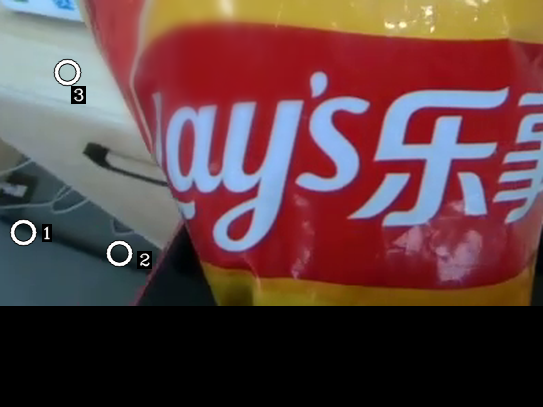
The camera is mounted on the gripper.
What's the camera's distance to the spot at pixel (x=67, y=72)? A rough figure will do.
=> 0.4 m.
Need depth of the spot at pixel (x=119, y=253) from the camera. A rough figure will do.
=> 1.4 m.
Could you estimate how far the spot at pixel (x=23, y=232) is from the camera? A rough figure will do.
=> 1.5 m.
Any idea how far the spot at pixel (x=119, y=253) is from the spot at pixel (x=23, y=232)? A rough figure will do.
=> 0.3 m.
